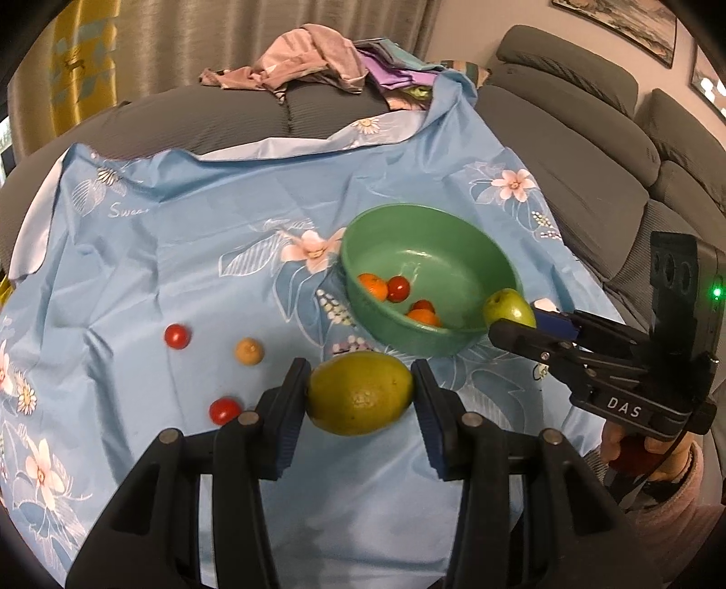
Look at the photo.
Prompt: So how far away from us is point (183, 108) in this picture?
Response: roughly 36.7 cm

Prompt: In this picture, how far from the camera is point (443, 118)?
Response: roughly 60.0 cm

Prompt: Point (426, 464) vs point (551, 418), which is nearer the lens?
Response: point (426, 464)

